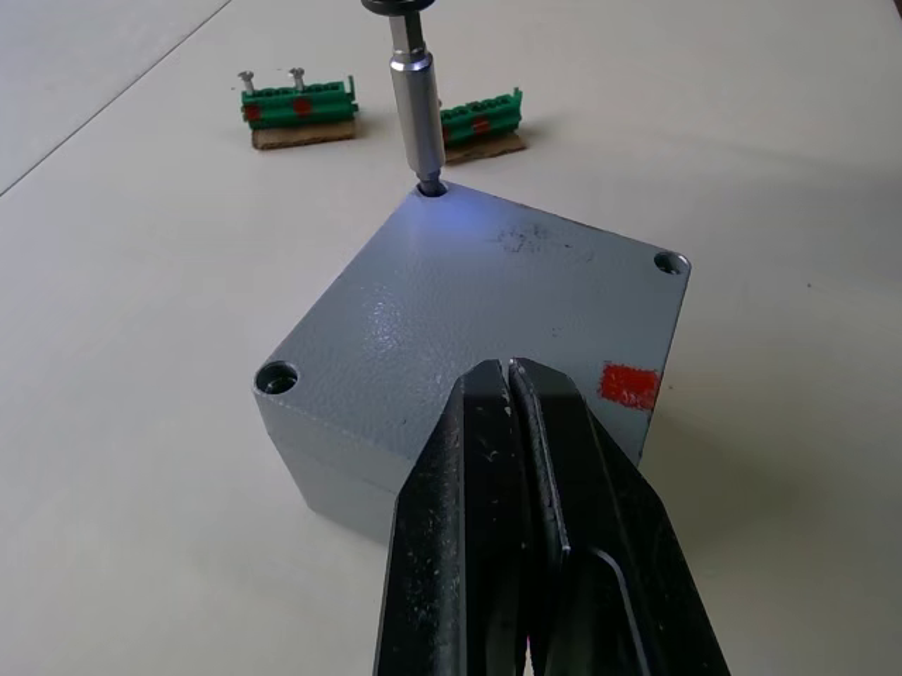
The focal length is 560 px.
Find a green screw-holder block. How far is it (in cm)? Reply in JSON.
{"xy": [320, 104], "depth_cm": 23.5}
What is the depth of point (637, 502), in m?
0.065
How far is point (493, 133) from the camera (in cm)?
23.9
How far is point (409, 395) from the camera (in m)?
0.103
